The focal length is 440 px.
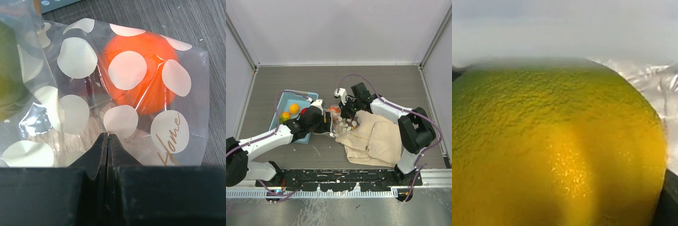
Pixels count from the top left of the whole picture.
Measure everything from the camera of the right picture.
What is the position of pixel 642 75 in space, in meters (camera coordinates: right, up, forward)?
(0.037, 0.018, 0.216)

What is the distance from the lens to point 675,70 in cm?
21.8

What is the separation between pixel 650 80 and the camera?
8.55 inches

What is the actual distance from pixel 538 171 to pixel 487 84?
0.025 metres

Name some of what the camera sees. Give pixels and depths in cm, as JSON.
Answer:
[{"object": "glossy yellow-green plastic fruit", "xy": [535, 175], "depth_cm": 9.8}]

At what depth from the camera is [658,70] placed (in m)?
0.217

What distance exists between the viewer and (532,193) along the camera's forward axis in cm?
9.8

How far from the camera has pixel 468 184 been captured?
0.099 metres

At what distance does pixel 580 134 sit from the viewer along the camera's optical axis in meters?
0.100

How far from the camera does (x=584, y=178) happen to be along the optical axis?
100 mm

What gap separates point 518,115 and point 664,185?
4.6 cm

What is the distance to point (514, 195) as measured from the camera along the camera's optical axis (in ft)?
0.321

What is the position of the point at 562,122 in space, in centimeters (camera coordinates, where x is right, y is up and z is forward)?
(-0.1, -0.2, 10.0)
